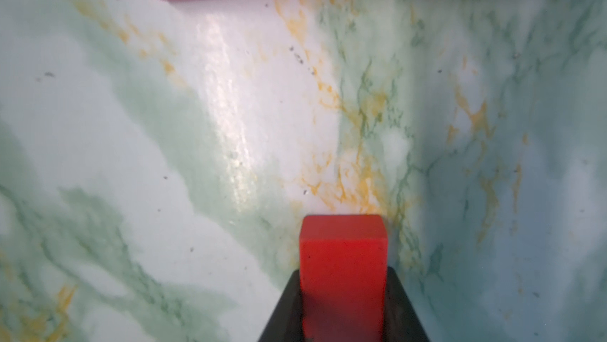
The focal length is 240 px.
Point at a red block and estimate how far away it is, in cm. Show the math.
Location: (343, 243)
Opposite edges: (301, 290), (384, 290)
Size in pixels = 384 - 301 = 83 px
Actual size: about 2.8 cm
Depth = focal length * actual size / size in pixels = 240 * 2.8 / 83 = 8.1 cm
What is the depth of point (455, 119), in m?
0.084
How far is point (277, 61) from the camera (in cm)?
7.9
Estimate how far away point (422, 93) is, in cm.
8.2
